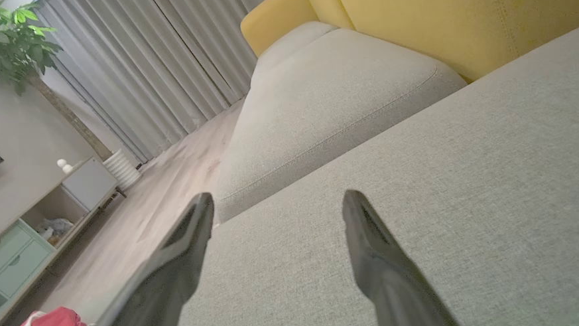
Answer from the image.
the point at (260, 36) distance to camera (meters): 2.859
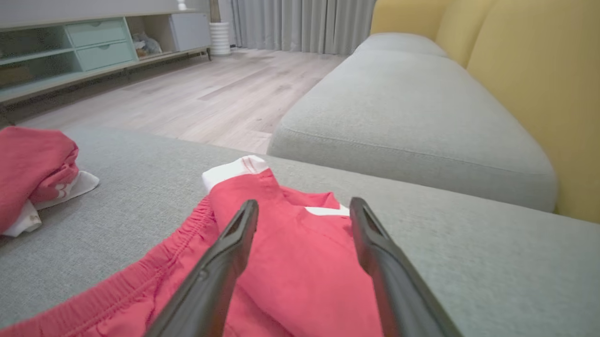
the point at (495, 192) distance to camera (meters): 0.377
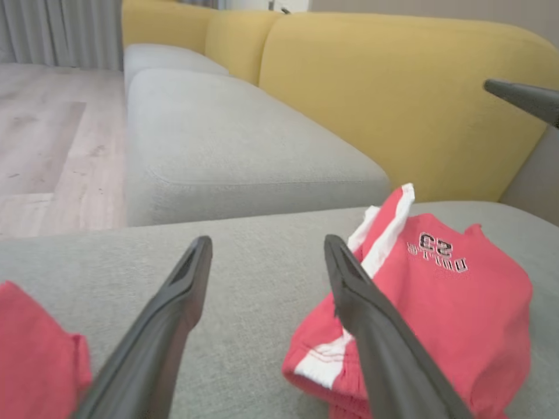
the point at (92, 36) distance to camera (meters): 2.639
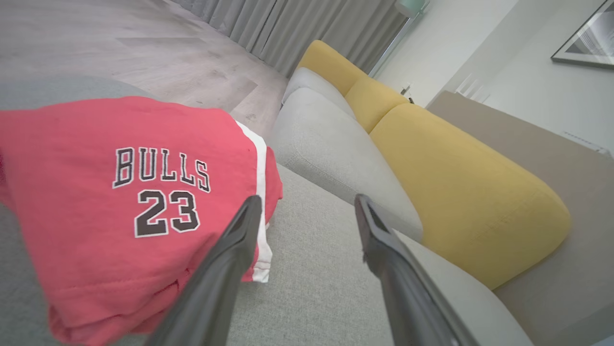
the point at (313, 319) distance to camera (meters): 0.216
